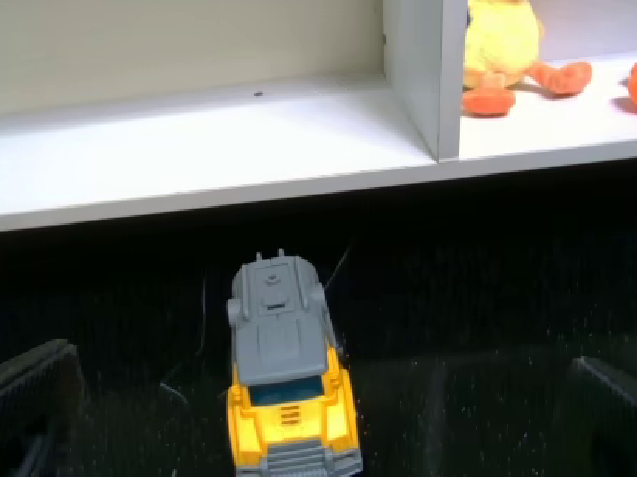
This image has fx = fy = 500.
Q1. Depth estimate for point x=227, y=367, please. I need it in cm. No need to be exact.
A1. 30 cm

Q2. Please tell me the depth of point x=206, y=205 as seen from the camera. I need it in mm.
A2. 301 mm

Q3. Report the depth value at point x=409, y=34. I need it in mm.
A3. 332 mm

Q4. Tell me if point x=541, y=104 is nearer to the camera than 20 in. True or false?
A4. true

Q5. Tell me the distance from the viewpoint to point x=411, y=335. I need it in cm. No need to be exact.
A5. 31 cm

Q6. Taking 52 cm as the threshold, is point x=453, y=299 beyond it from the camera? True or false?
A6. false

